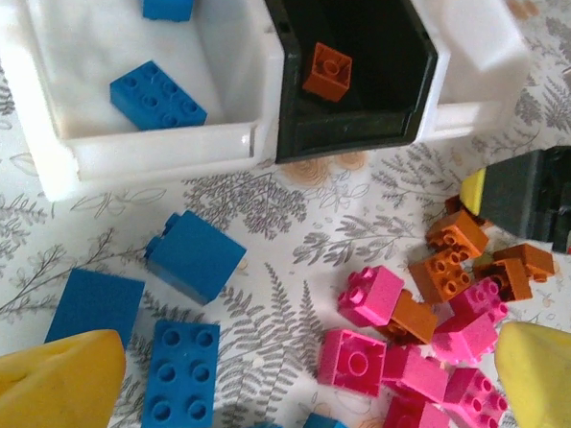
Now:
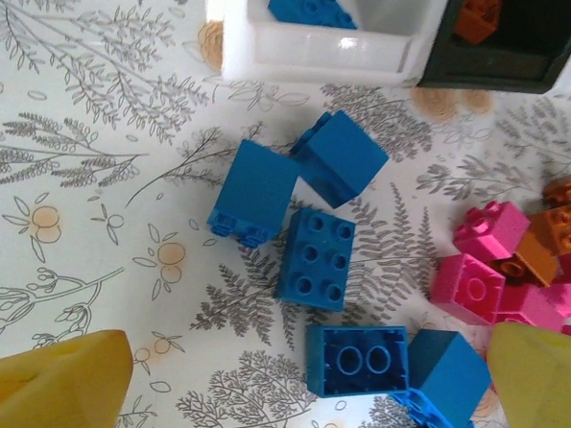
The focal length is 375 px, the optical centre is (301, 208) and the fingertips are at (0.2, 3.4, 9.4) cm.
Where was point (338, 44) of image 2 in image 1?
[175, 145]
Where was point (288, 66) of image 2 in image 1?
[125, 175]
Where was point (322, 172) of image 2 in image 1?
[176, 278]
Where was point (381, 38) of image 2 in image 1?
[222, 130]
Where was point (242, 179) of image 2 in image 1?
[72, 314]
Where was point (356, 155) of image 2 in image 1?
[208, 256]
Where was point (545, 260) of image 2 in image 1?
[423, 317]
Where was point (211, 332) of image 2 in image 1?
out of view
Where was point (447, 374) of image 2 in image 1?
out of view
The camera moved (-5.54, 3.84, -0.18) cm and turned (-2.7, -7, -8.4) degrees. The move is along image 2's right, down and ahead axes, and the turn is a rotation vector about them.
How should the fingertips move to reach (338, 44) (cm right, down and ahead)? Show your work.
Match in image 1: (175, 145)
Lens distortion: small
Corrected for the turn = (175, 145) rotated by (2.7, 7, 8.4) degrees = (235, 115)
Shift in x = 235 - 338 = -103 px
Pixels from centre = 235 - 301 = -66 px
Depth = (focal length * move right - pixels from centre * move ahead) / shift = (375 * (-5.54) - (-66) * (-0.18)) / (-103) = (-2077.5 - 11.88) / (-103) = -2089.38 / (-103) = 20.3 cm
Right of the camera = (x - centre x) * depth / focal length = (338 - 301) * 20.3 / 375 = 2.0 cm
Down from the camera = (y - centre y) * depth / focal length = (44 - 208) * 20.3 / 375 = -8.9 cm
Offset = (right, down, depth) - fingertips = (2.0, -8.9, 20.3) - (0.2, 3.4, 9.4) = (1.8, -12.3, 10.9) cm
Between the fingers? no
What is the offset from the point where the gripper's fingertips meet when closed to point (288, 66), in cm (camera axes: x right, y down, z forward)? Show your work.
Match in image 1: (125, 175)
Lens distortion: small
Corrected for the turn = (125, 175) rotated by (2.7, 7, 8.4) degrees = (185, 138)
Shift in x = 185 - 288 = -103 px
Pixels from centre = 185 - 301 = -116 px
Depth = (focal length * move right - pixels from centre * move ahead) / shift = (375 * (-5.54) - (-116) * (-0.18)) / (-103) = (-2077.5 - 20.88) / (-103) = -2098.38 / (-103) = 20.4 cm
Right of the camera = (x - centre x) * depth / focal length = (288 - 301) * 20.4 / 375 = -0.7 cm
Down from the camera = (y - centre y) * depth / focal length = (66 - 208) * 20.4 / 375 = -7.7 cm
Offset = (right, down, depth) - fingertips = (-0.7, -7.7, 20.4) - (0.2, 3.4, 9.4) = (-0.9, -11.1, 11.0) cm
Between the fingers? no
